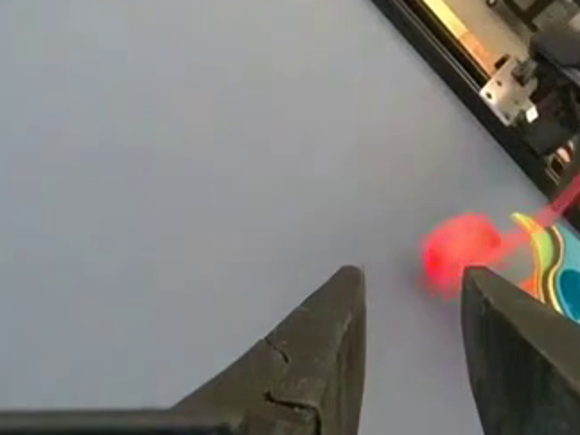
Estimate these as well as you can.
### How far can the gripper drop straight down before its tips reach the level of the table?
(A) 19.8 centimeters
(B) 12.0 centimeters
A

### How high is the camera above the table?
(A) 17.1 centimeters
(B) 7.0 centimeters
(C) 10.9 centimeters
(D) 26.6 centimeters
D

